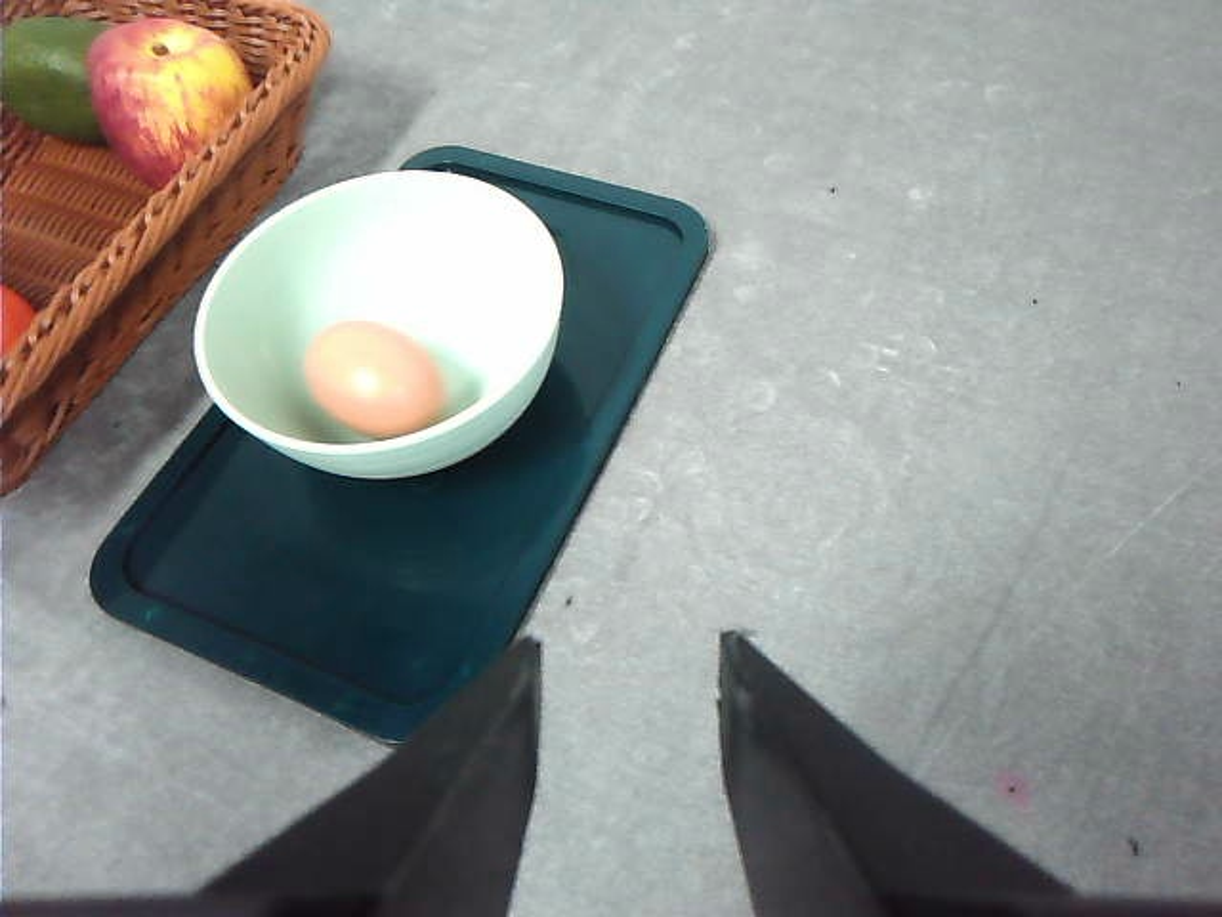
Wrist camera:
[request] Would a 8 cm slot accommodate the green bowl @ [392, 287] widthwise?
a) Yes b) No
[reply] b
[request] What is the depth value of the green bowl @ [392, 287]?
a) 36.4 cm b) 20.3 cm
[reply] a
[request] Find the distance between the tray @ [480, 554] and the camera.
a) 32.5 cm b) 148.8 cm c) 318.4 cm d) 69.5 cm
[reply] a
